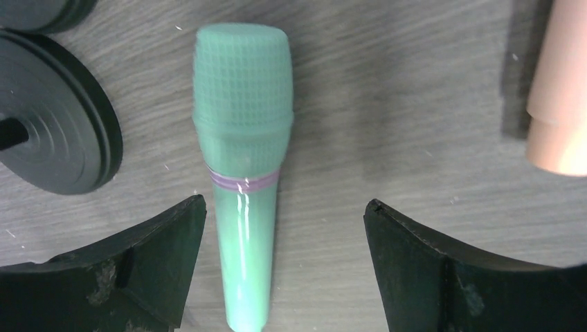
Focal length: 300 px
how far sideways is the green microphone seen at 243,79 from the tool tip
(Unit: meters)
It's 0.014m to the left.
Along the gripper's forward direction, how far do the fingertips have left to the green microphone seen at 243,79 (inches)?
It's 0.6in.
